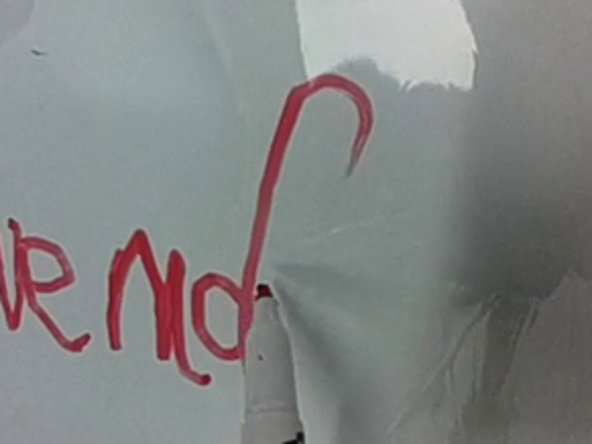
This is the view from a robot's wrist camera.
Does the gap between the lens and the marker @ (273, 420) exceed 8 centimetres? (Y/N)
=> Y
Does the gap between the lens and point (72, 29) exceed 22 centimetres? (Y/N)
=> N
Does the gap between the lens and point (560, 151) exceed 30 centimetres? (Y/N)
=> N
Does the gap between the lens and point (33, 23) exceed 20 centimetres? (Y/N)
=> N
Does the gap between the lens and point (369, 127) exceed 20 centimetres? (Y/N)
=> N
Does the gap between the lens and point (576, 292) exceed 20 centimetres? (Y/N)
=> N
